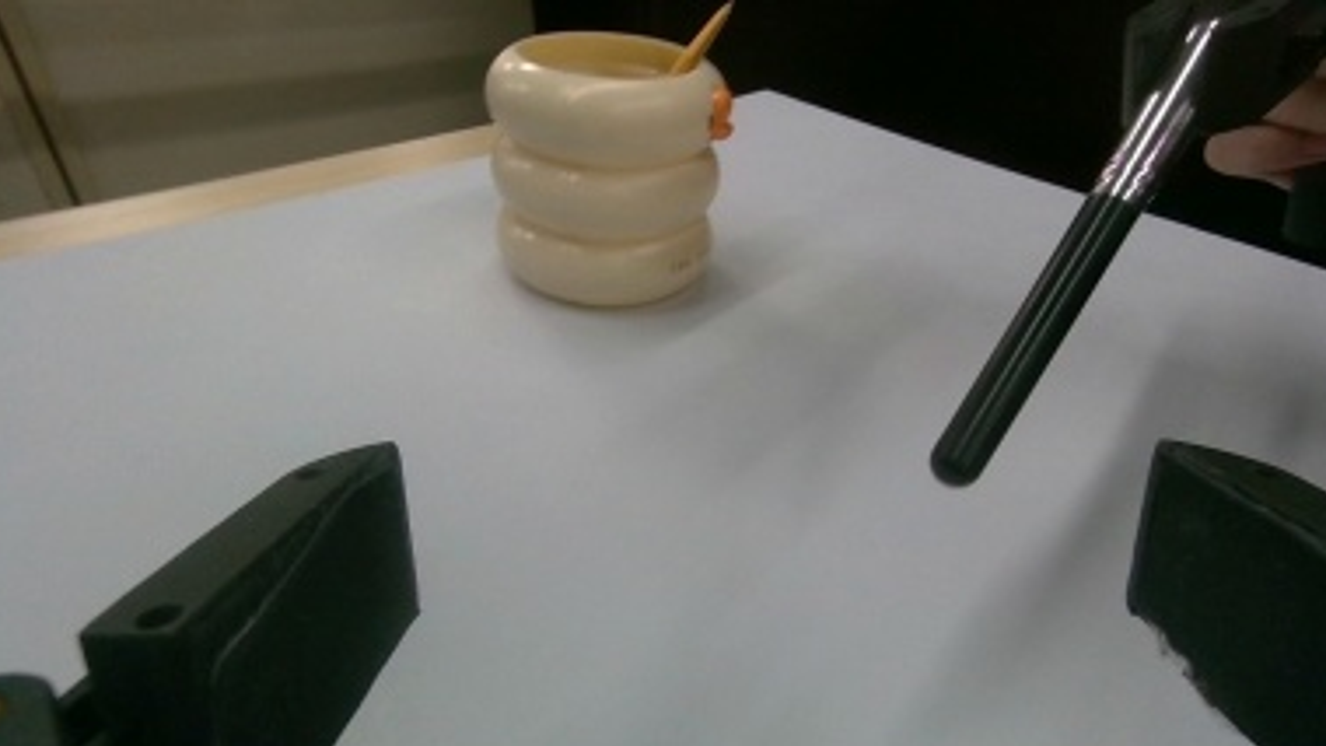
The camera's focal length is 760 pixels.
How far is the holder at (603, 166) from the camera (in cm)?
32.5
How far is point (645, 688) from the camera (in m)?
0.200
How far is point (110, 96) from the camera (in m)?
1.205
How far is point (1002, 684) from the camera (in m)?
0.210
